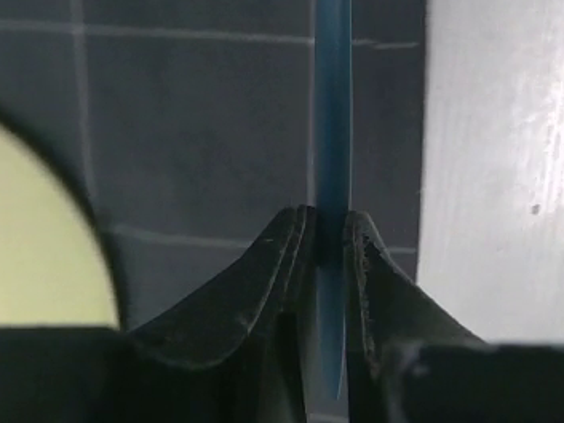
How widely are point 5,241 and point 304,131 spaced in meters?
0.14

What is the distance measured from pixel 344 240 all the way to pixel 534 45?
6.23 inches

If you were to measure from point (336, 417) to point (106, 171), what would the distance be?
24.1 centimetres

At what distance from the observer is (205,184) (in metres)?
0.27

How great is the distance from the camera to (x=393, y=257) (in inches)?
10.63

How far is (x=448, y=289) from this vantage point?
0.27 meters

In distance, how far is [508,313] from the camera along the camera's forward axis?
273mm

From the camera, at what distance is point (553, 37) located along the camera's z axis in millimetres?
228

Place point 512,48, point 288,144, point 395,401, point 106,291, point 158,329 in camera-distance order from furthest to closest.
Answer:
point 106,291
point 288,144
point 512,48
point 158,329
point 395,401

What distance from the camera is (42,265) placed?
11.42 inches

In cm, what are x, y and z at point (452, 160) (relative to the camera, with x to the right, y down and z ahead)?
(7.0, -2.1, 25.2)

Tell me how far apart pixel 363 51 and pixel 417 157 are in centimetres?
4.9

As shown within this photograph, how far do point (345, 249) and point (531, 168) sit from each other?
16.5 centimetres

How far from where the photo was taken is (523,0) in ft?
0.74

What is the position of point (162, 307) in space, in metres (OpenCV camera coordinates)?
(-0.053, 0.043, 0.294)

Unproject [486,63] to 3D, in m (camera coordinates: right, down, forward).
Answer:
(0.081, -0.058, 0.236)

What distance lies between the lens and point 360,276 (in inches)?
3.85

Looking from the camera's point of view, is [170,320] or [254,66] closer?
[170,320]

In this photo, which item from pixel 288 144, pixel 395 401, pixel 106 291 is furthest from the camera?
pixel 106 291

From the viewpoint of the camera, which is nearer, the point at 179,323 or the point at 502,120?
the point at 179,323

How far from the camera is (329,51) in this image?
0.431 ft

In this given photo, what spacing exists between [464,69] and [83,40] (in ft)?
0.51

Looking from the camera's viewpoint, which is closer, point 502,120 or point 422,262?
point 502,120
